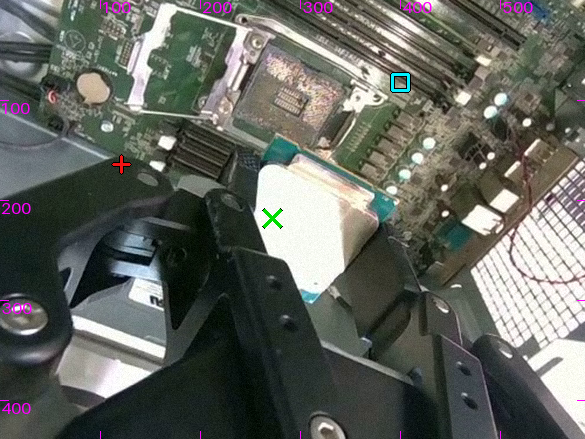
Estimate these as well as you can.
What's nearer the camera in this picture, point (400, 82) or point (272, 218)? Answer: point (272, 218)
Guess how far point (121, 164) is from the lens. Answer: 10.2 cm
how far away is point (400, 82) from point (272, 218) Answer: 18.5 cm
